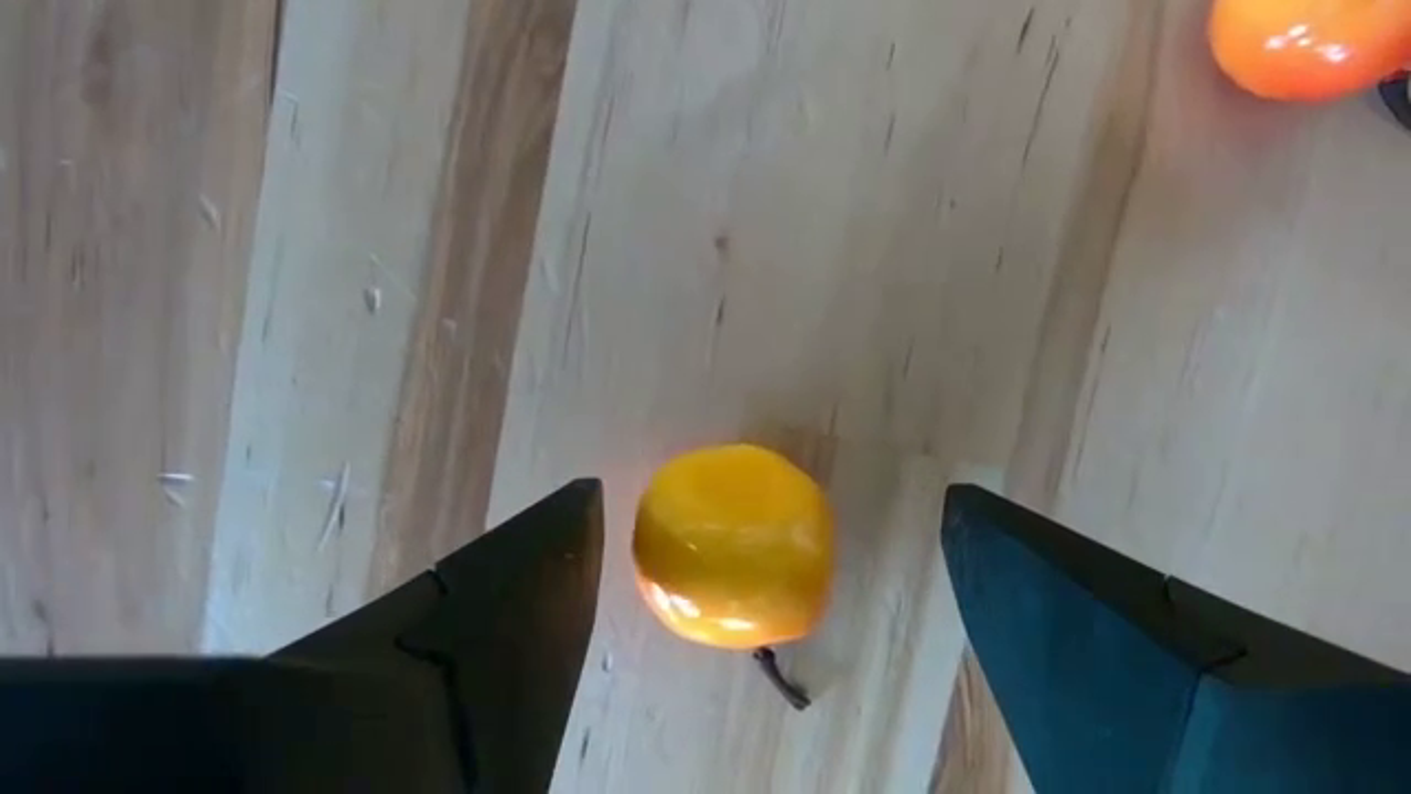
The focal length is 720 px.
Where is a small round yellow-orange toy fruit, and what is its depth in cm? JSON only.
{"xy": [733, 548], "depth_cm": 9.9}
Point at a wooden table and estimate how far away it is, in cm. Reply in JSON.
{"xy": [331, 263], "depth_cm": 11.5}
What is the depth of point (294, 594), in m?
0.12
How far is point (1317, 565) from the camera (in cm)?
13.3
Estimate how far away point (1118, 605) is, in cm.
6.8
